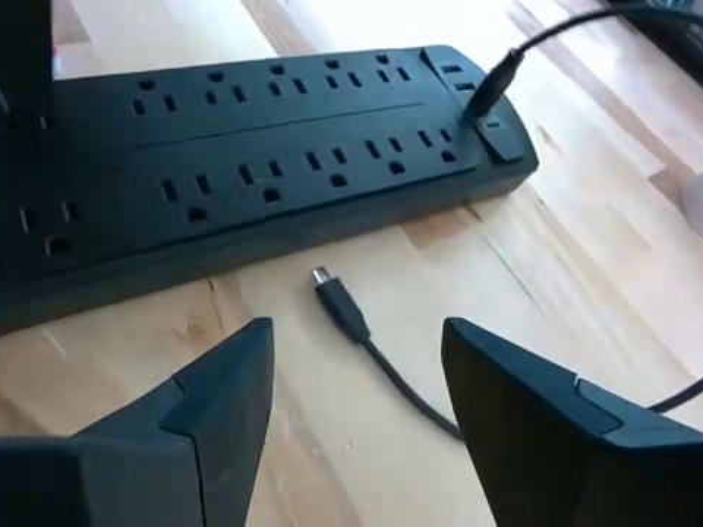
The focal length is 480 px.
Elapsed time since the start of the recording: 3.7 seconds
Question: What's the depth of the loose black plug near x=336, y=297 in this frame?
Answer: Close to 8.0 inches.

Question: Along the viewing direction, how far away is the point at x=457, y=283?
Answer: The camera is 9.2 inches from the point at x=457, y=283.

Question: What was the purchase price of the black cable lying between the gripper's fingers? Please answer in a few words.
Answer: Cannot be determined from the photo.

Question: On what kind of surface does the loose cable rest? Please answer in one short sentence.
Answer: The loose cable rests on a light wooden surface.

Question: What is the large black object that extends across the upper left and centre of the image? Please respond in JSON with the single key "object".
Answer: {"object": "power strip"}

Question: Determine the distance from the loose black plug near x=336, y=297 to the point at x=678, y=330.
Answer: They're about 7.6 inches apart.

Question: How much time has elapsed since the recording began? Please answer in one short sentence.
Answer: The elapsed time is 3.7 seconds.

